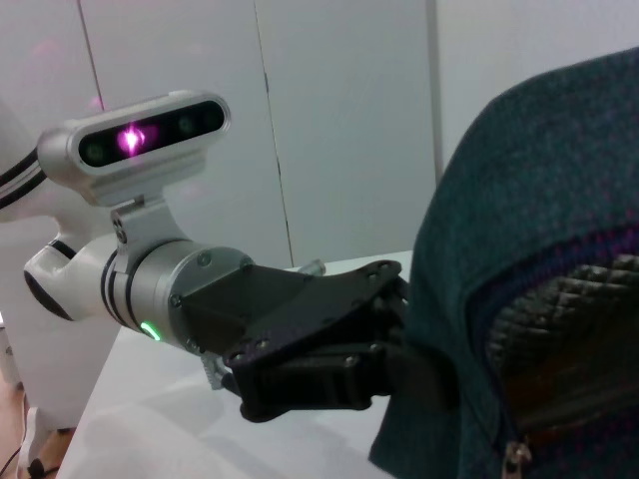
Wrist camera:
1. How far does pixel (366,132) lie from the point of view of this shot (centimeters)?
The camera is 133.7 centimeters from pixel (366,132).
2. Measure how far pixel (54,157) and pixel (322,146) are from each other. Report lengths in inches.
It comes to 42.9 inches.
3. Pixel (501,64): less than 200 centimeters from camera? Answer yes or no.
Yes.
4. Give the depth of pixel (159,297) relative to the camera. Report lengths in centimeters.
The depth is 29.8 centimeters.
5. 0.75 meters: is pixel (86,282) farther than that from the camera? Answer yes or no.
No.
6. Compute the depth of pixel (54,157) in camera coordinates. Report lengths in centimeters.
Roughly 28.1 centimeters.
